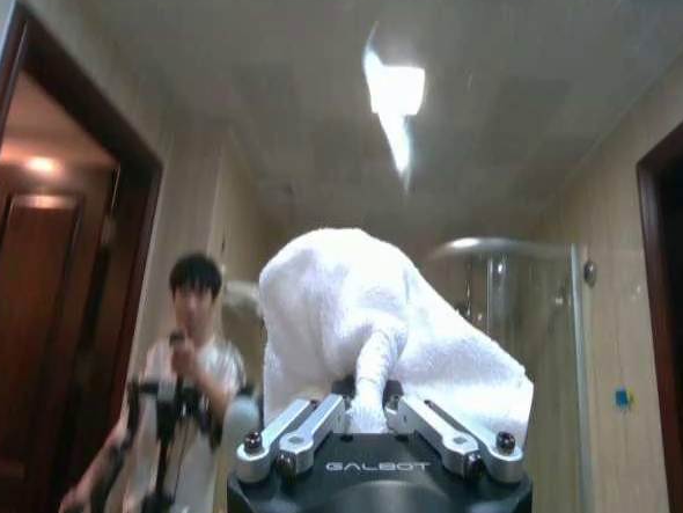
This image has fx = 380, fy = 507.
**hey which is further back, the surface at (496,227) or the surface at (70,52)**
the surface at (496,227)

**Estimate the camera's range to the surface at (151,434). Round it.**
5ft

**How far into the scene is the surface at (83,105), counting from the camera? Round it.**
5ft

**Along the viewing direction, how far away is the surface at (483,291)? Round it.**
7ft

